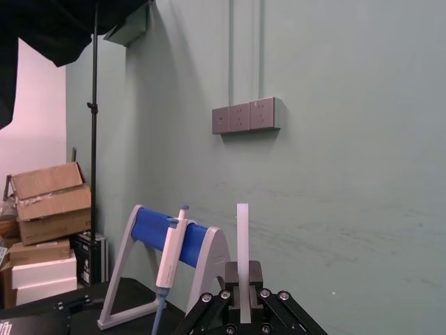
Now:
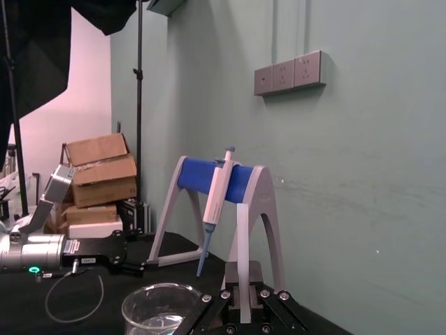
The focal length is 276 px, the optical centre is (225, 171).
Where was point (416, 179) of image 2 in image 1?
[364, 224]
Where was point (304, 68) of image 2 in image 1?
[259, 112]
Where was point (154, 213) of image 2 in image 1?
[112, 246]
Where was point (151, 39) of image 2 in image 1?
[109, 67]
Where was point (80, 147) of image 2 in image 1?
[28, 179]
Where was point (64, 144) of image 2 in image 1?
[9, 176]
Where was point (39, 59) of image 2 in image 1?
out of view
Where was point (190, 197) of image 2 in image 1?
[146, 248]
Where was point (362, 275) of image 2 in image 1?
[321, 316]
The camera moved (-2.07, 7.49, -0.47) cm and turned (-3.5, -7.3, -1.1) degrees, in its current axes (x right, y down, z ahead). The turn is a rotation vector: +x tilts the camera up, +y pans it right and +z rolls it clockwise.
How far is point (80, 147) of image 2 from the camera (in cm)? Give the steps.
In image 1: (28, 179)
Lens distortion: small
Without the rotation = (28, 179) rotated by (3.5, 7.3, 1.1) degrees = (77, 159)
Shift in y = 159 − 147 = 12 px
Pixels from centre = 159 − 171 = -12 px
Depth = (focal length × move down − pixels from centre × move ahead) ÷ shift = (276 × 7.49 − (-12) × (-0.47)) ÷ 12 = (2067.24 − 5.64) ÷ 12 = 2061.6 ÷ 12 = 171.8 cm
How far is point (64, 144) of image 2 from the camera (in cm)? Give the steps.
In image 1: (9, 176)
Lens distortion: small
Without the rotation = (9, 176) rotated by (3.5, 7.3, 1.1) degrees = (61, 156)
Shift in y = 156 − 144 = 12 px
Pixels from centre = 156 − 171 = -15 px
Depth = (focal length × move down − pixels from centre × move ahead) ÷ shift = (276 × 7.49 − (-15) × (-0.47)) ÷ 12 = (2067.24 − 7.05) ÷ 12 = 2060.19 ÷ 12 = 171.7 cm
